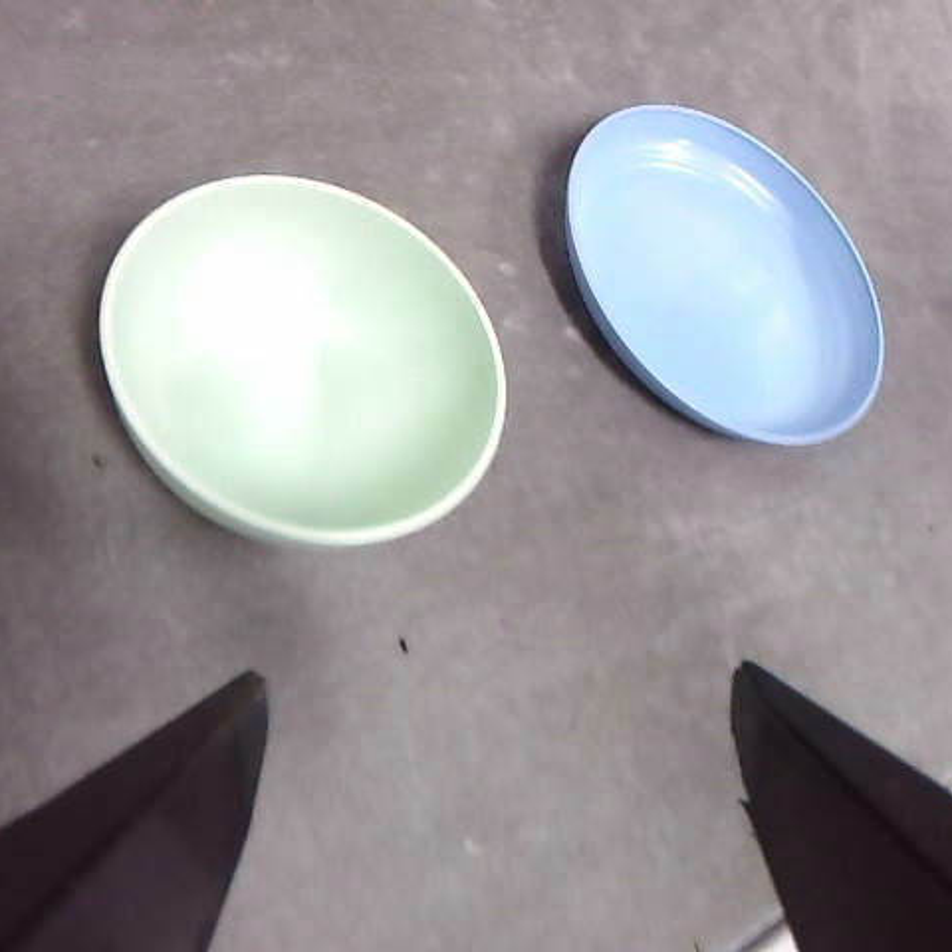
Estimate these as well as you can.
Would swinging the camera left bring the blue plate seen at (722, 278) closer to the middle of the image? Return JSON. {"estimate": "no"}
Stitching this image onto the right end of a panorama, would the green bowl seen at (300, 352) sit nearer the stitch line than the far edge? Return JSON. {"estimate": "yes"}
